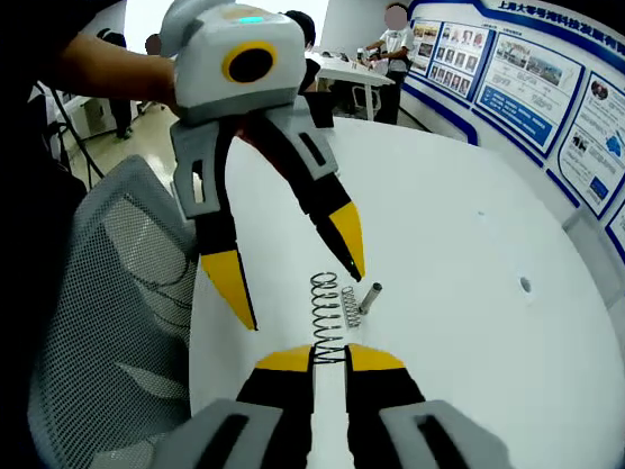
How big is the depth gap between the surface at (x=354, y=151) and the short grey metal pin located at (x=369, y=295)?
32.6 cm farther.
I'd like to know how much farther the surface at (x=370, y=223) is than the surface at (x=248, y=240) from where the camera is.
The gap is 5.5 cm.
Going by depth from the camera, is the surface at (x=371, y=369) the nearer one relative to the surface at (x=359, y=297)? (yes/no)
yes
